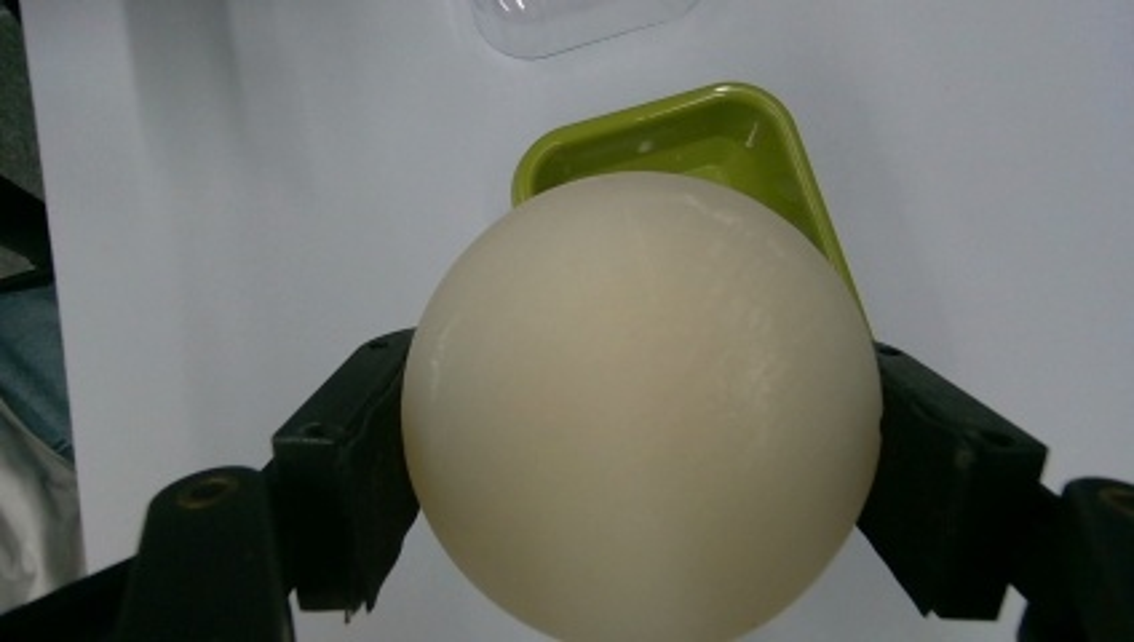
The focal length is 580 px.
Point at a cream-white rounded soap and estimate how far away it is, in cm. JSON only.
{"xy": [643, 394], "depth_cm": 7.0}
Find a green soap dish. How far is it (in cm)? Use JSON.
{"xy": [715, 132], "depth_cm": 20.0}
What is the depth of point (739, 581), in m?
0.072
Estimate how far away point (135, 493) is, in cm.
20.9
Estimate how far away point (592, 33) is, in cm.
23.0
